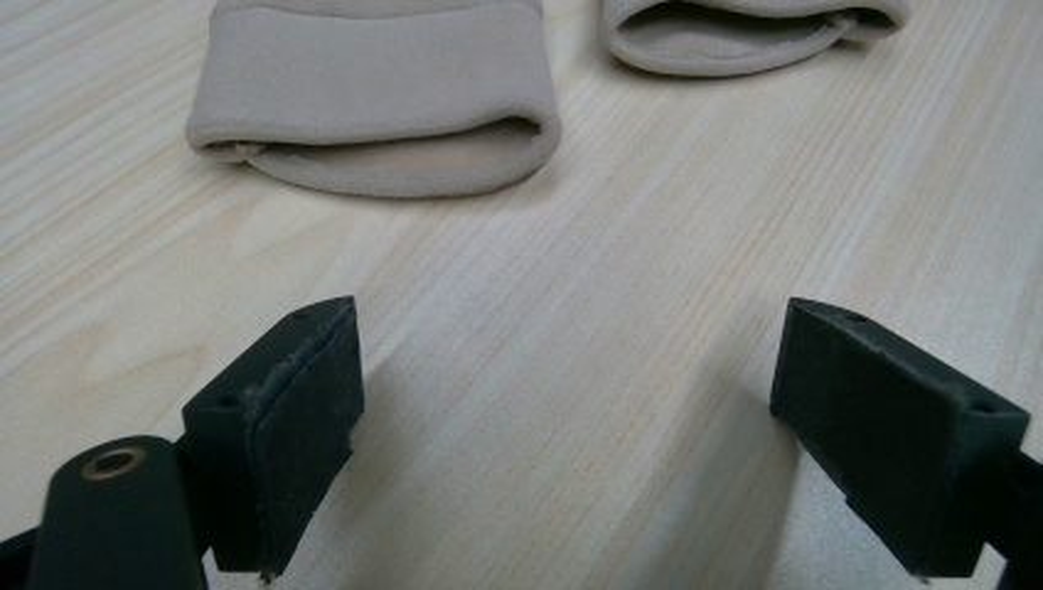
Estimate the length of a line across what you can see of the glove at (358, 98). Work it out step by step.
Real size ~ 8.8 cm
Endpoints: (198, 98), (554, 98)
Size in the image = 554 - 198 = 356 px
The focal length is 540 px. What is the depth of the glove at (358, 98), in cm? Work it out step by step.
Distance = focal length * real size / size in the image = 540 * 8.8 / 356 = 13.3 cm
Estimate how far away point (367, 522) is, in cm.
9.6
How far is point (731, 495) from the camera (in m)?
0.097
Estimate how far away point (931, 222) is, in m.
0.125
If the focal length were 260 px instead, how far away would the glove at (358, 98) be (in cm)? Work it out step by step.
Distance = focal length * real size / size in the image = 260 * 8.8 / 356 = 6.4 cm
